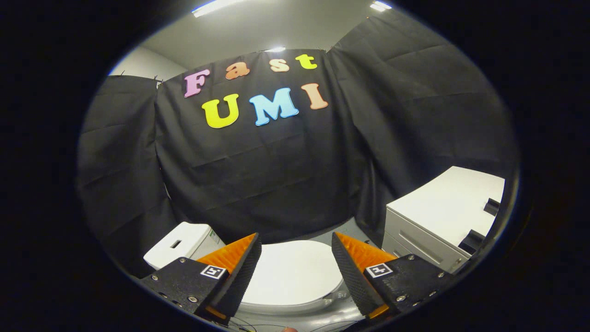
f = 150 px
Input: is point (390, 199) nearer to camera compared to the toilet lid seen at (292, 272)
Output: No
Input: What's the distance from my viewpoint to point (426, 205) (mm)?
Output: 300 millimeters
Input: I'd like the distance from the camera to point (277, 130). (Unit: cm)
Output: 117.4 centimeters
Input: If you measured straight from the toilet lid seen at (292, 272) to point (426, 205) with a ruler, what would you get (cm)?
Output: 45.2 centimeters
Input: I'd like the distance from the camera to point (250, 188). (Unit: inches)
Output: 44.6 inches
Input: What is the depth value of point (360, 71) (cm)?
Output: 93.4 centimeters
